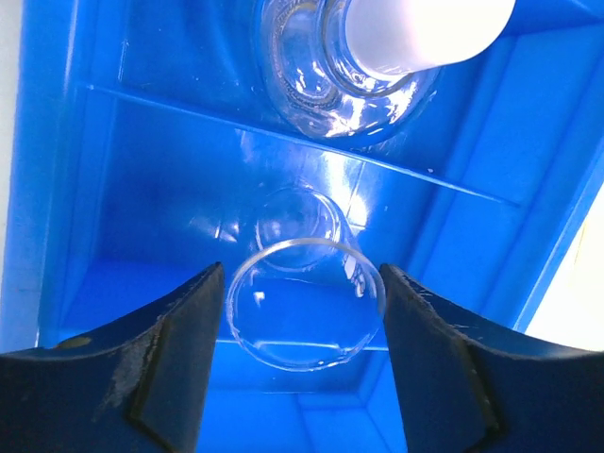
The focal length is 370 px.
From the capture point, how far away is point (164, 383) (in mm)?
91

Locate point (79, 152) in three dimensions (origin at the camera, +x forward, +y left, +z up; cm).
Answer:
(10.7, 6.6, 2.3)

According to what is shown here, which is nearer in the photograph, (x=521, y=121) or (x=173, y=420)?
(x=173, y=420)

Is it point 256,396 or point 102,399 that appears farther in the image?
point 256,396

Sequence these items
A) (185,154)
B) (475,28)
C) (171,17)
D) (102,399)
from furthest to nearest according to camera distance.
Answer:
(185,154) > (171,17) > (475,28) > (102,399)

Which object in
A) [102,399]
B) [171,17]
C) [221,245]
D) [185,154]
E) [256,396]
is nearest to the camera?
[102,399]

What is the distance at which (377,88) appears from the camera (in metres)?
0.127

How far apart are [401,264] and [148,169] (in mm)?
158

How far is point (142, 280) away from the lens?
6.75 inches

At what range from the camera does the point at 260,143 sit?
0.182 metres

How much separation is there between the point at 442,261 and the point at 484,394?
152mm

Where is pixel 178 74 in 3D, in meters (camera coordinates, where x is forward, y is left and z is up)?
(0.161, 0.056, 0.068)

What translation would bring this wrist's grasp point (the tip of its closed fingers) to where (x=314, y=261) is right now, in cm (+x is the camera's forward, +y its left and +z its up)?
(6.4, -0.7, -0.1)

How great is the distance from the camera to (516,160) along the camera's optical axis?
17.6 centimetres

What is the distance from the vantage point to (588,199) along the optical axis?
15.1 cm

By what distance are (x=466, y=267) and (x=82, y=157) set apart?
0.586ft

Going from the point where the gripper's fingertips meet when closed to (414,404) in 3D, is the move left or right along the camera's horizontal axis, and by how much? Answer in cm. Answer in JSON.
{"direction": "right", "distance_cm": 3.4}

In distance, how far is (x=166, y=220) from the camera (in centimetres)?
18.1

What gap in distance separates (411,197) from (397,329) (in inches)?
4.56

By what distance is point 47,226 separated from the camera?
94mm

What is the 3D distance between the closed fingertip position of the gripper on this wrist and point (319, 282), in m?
0.070

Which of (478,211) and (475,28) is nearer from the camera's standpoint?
(475,28)

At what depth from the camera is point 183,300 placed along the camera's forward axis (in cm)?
10.6

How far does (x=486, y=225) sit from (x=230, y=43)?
0.494 ft

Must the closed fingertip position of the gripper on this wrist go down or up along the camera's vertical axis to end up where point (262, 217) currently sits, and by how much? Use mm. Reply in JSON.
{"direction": "up", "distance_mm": 24}

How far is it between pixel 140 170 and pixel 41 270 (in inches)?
3.22

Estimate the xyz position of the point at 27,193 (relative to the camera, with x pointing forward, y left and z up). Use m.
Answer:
(0.090, 0.069, 0.009)
